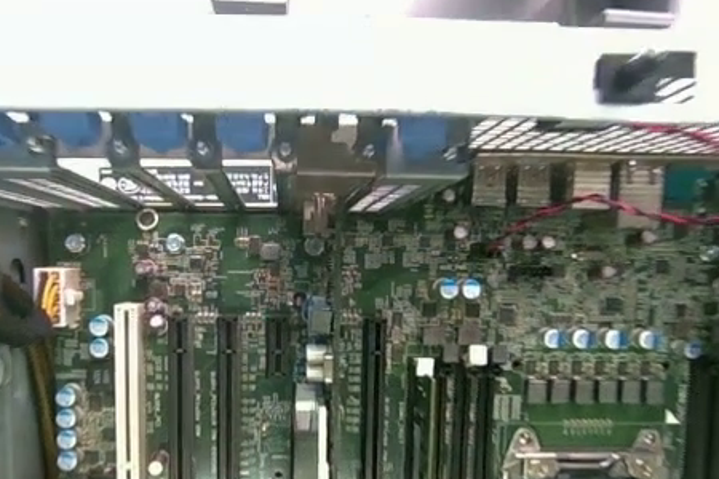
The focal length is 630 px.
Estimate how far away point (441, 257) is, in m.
0.267
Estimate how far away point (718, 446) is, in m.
0.276
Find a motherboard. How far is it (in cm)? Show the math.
Pixel: (468, 360)
Opposite edges: (61, 472), (692, 398)
Apparent size = √((692 - 61)² + (472 - 398)²) = 635 px
True size ≈ 27.6 cm
Depth = focal length × true size / apparent size = 630 × 27.6 / 635 = 27.4 cm
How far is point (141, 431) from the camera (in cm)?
26.3
